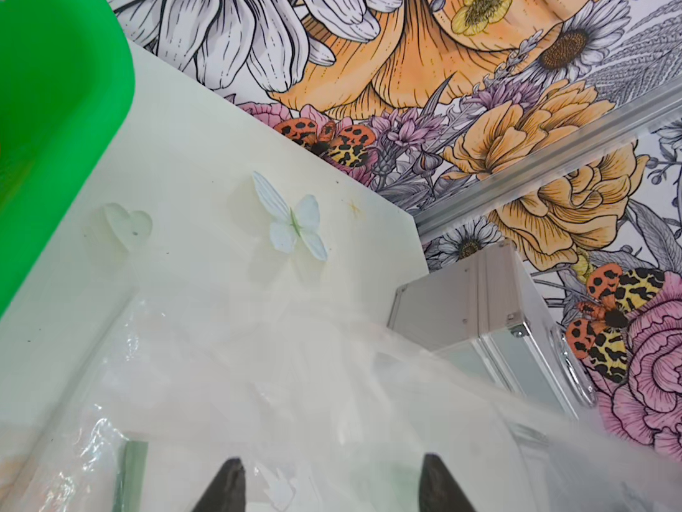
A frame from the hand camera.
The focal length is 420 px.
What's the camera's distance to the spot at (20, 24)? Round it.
approximately 20 centimetres

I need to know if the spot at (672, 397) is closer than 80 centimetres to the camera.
yes

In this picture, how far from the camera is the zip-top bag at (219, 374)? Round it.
approximately 30 centimetres

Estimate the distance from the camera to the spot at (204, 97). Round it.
approximately 40 centimetres

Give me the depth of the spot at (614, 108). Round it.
approximately 62 centimetres

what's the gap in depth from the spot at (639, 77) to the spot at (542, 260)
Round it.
approximately 11 centimetres

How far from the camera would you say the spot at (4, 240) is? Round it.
approximately 14 centimetres

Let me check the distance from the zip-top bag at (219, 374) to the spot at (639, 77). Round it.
approximately 64 centimetres

